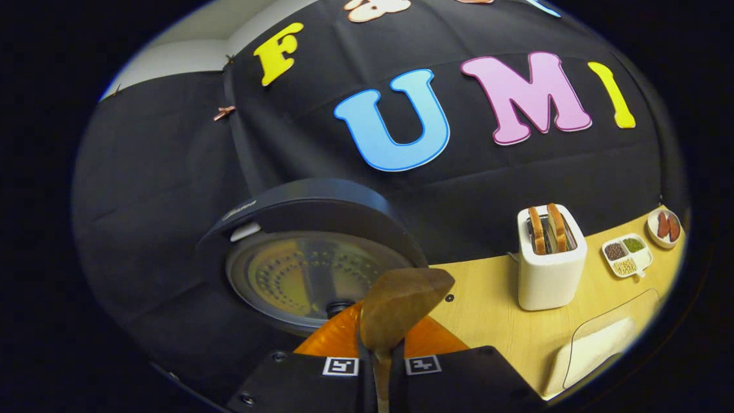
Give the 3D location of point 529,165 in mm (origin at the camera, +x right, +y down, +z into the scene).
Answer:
(446, -132, 437)

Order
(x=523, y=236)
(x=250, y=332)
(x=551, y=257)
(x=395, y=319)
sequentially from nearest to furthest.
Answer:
1. (x=395, y=319)
2. (x=551, y=257)
3. (x=523, y=236)
4. (x=250, y=332)

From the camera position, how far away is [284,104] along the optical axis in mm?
621

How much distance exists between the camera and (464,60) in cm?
38.8

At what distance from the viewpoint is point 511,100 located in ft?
1.276

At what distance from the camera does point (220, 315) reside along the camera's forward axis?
640mm

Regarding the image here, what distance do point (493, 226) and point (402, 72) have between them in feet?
1.891

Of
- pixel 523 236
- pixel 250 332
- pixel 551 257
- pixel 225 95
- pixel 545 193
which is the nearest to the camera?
pixel 551 257

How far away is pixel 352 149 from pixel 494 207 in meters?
0.464

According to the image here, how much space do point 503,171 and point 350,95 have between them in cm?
51.5

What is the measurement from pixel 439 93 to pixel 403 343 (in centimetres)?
59.2

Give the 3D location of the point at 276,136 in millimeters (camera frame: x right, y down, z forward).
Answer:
(-332, -288, 672)

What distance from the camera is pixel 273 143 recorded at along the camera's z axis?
68.4 centimetres

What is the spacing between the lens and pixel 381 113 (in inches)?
21.20

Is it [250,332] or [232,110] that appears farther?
[250,332]

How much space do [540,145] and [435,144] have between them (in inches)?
12.41

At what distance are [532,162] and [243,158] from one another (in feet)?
3.346

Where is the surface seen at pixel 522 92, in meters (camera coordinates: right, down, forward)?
(0.416, -0.358, 0.363)

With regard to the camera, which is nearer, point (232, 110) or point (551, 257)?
point (551, 257)

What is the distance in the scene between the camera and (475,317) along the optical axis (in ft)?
1.142

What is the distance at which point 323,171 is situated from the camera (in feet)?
2.191

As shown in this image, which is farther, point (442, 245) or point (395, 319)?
point (442, 245)

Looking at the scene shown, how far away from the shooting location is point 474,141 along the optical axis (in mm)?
477
